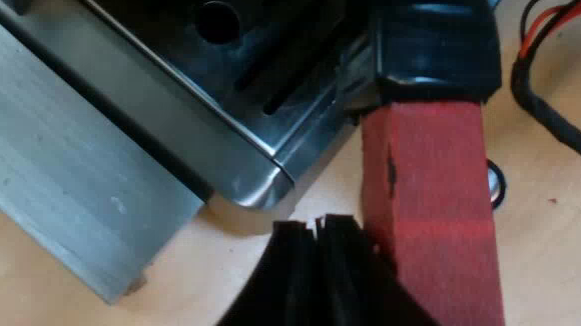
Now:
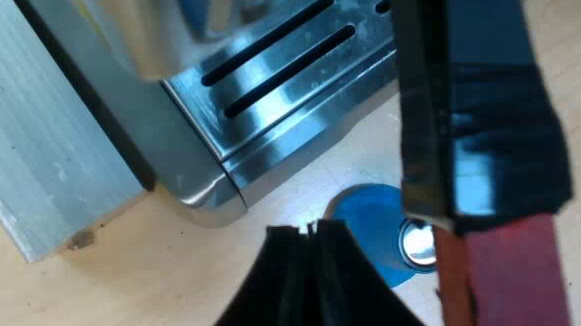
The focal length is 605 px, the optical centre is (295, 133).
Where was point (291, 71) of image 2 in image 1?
[311, 61]
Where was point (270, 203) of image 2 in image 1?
[306, 201]
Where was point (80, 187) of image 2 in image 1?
[143, 216]
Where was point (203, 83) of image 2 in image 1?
[237, 89]
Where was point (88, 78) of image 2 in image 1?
[123, 108]
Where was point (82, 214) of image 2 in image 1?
[151, 242]
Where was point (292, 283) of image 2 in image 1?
on the gripper
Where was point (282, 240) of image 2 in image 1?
on the gripper
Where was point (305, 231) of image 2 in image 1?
on the gripper
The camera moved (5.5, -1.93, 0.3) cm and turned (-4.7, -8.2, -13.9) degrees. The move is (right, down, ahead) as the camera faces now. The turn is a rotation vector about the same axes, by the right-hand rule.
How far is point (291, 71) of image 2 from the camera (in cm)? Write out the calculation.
Match in image 1: (311, 61)
Lens distortion: small
Without the rotation = (311, 61) rotated by (4.7, 8.2, 13.9) degrees = (422, 26)
Shift in x = 422 − 291 = 131 px
Pixels from centre = 422 − 295 = 127 px
Depth = (focal length × move right − pixels from centre × move ahead) ÷ shift = (605 × 5.5 − 127 × 0.3) ÷ 131 = (3327.5 − 38.1) ÷ 131 = 3289.4 ÷ 131 = 25.1 cm
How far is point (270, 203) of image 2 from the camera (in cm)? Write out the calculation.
Match in image 1: (306, 201)
Lens distortion: small
Without the rotation = (306, 201) rotated by (4.7, 8.2, 13.9) degrees = (381, 163)
Shift in x = 381 − 270 = 111 px
Pixels from centre = 381 − 295 = 86 px
Depth = (focal length × move right − pixels from centre × move ahead) ÷ shift = (605 × 5.5 − 86 × 0.3) ÷ 111 = (3327.5 − 25.8) ÷ 111 = 3301.7 ÷ 111 = 29.7 cm
